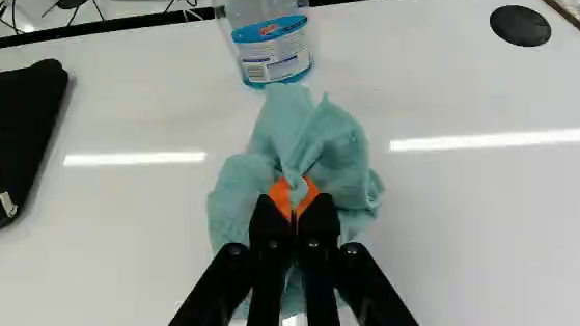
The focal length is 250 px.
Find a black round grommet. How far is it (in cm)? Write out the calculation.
Location: (518, 25)
Opposite edges: (491, 25), (549, 25)
Size in pixels = 549 - 491 = 58 px
Physical size ≈ 9.0 cm
Depth = focal length · physical size / size in pixels = 250 · 9.0 / 58 = 38.8 cm
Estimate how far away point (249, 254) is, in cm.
12.4
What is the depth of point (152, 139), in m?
0.36
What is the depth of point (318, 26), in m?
0.42
